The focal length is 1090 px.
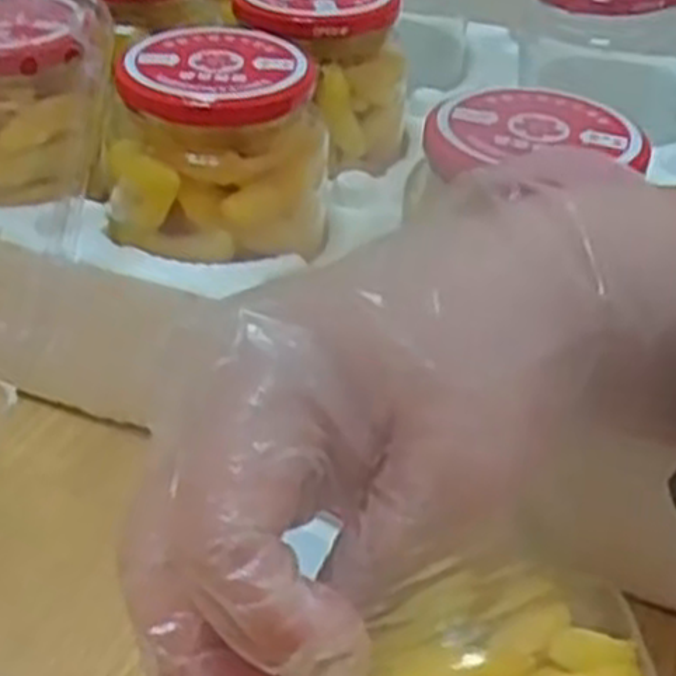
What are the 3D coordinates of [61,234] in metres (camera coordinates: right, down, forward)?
(-0.102, -0.038, 0.397)

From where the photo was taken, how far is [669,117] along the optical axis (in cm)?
54.0

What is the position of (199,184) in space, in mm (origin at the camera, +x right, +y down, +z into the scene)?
(-49, -55, 385)

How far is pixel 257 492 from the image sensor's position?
0.213 metres

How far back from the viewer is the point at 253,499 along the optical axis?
0.213 meters

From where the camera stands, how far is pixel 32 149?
0.411 m

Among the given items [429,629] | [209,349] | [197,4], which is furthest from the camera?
[197,4]

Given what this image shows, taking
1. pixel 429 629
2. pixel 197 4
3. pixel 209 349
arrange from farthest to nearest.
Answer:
1. pixel 197 4
2. pixel 209 349
3. pixel 429 629

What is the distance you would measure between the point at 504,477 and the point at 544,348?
0.029 metres

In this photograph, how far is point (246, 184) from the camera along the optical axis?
390 millimetres

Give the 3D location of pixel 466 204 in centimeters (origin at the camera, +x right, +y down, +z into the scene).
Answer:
(3.2, -3.4, 27.6)

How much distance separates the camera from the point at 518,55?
1.901 ft

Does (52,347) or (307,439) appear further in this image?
(52,347)

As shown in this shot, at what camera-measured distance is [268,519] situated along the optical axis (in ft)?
0.701

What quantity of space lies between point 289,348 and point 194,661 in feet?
0.225

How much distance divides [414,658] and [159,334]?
0.186m

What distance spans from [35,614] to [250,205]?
15.6cm

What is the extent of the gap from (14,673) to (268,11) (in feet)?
0.878

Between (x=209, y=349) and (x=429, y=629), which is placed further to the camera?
(x=209, y=349)

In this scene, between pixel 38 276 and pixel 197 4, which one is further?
pixel 197 4

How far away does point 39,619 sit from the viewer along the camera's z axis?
0.356m

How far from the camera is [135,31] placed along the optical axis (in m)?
0.486

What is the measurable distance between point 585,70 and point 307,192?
0.681 ft
